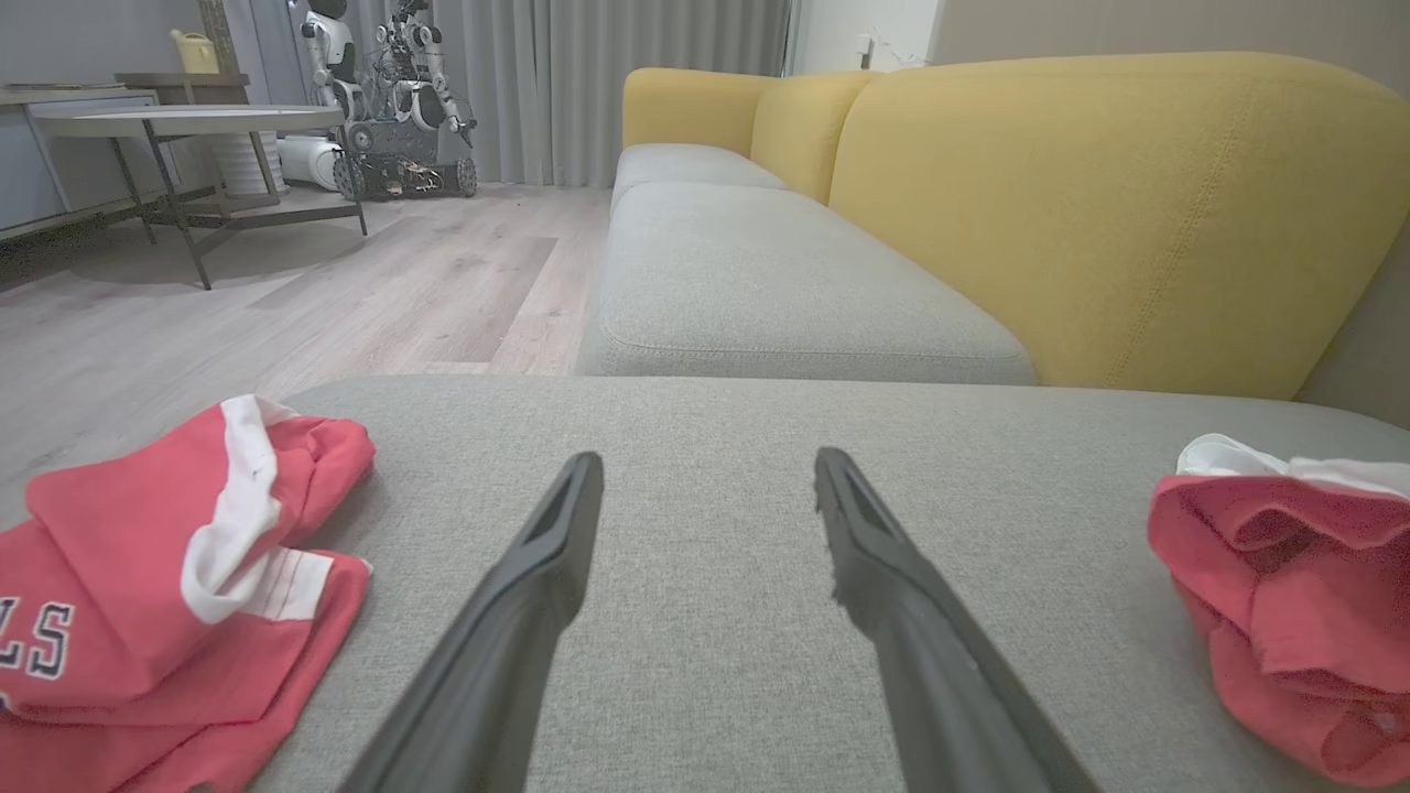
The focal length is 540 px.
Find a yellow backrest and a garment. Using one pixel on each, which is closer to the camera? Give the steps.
Yellow backrest: at (1101, 219), depth: about 61.3 cm
Garment: at (1279, 595), depth: about 18.4 cm
Compare the depths: 18.4 < 61.3
Closer: garment
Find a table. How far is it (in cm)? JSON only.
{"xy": [187, 117], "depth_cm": 137.9}
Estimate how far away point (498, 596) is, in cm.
7.1
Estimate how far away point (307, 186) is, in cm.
282.2
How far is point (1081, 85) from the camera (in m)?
0.67
